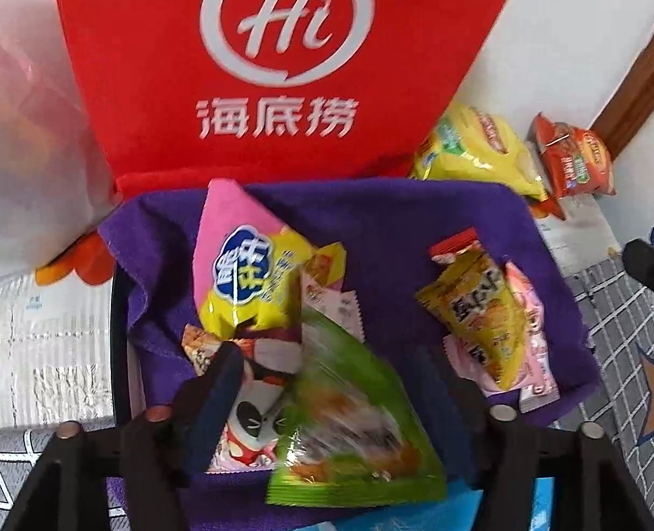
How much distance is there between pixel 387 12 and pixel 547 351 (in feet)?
0.884

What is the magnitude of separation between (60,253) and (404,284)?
270mm

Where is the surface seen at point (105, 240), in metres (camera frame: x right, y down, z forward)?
(-0.142, -0.016, 0.177)

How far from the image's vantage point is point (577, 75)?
0.314 meters

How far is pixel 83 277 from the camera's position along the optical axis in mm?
198

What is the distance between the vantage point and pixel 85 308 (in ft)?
0.618

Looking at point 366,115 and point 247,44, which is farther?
point 366,115

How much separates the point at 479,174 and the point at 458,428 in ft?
0.871

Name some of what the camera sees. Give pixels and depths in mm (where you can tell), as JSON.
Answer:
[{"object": "pink-and-yellow packet", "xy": [250, 277], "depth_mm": 153}, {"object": "purple cloth-lined tray", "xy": [390, 223], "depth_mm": 259}, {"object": "blurred green packet", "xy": [352, 427]}]

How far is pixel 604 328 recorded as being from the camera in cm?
26.3

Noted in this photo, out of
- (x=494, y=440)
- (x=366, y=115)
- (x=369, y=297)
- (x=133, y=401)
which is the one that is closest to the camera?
(x=494, y=440)

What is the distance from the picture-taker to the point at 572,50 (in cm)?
27.5

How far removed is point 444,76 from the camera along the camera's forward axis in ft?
0.555

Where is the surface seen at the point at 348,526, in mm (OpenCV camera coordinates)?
(10, 121, 118)

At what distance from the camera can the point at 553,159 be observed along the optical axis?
1.170 ft

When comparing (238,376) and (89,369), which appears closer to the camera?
(238,376)

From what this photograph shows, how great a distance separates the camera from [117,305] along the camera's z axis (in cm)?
16.5

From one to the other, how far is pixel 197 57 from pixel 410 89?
0.124 metres
